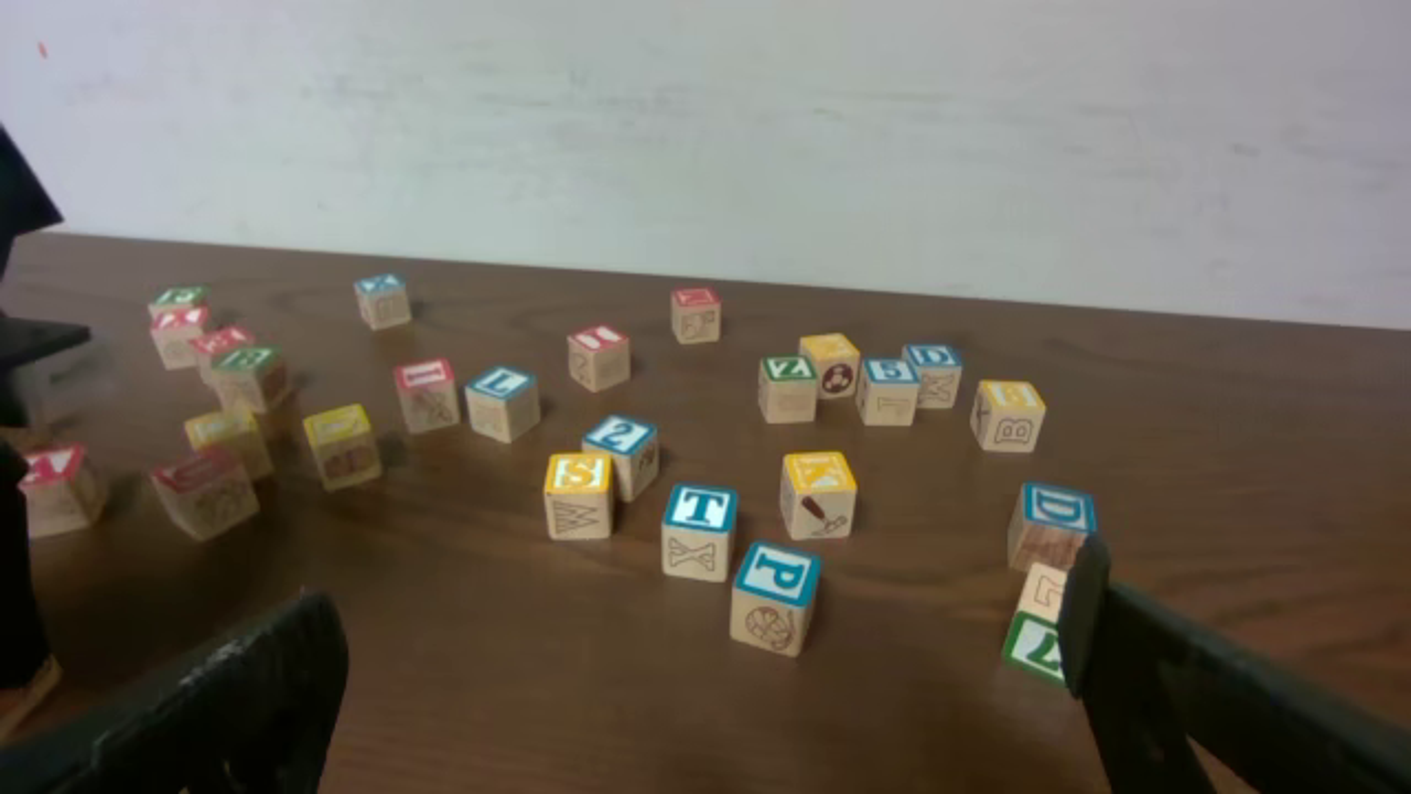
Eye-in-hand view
Tell me how far it is between the block at [777, 581] and the paler cube at [501, 393].
(A) 35 inches
(B) 16 inches
(C) 73 inches
(D) 8 inches
D

The paler cube at [501, 393] less wide than 2.4 inches?
(A) Yes
(B) No
A

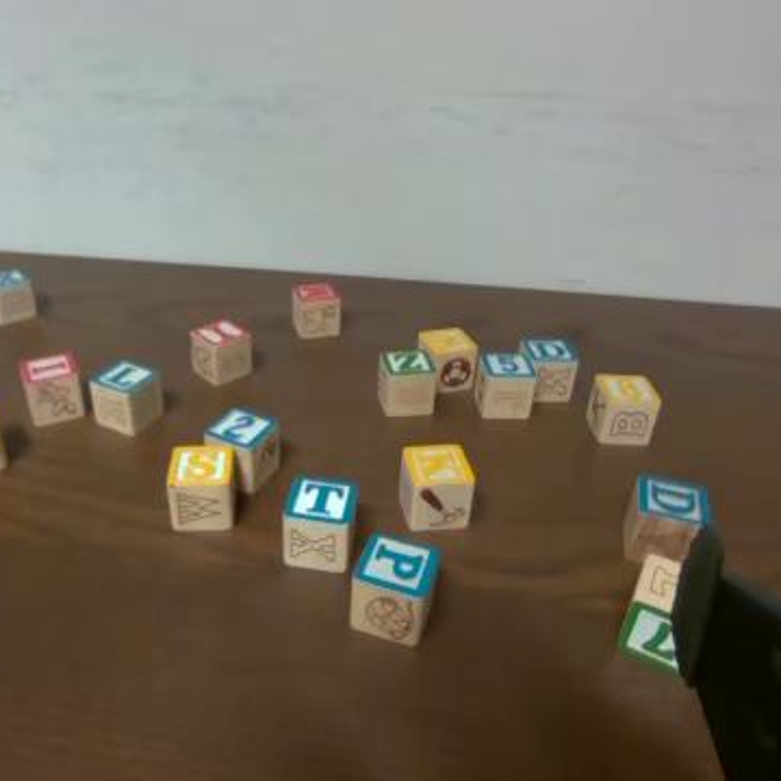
Tell me how far it is between the block at [395, 571] and the yellow-faced cube at [621, 413].
(A) 5 inches
(B) 8 inches
(C) 4 inches
B

The yellow-faced cube at [621, 413] less wide than 0.8 inches?
(A) Yes
(B) No
B

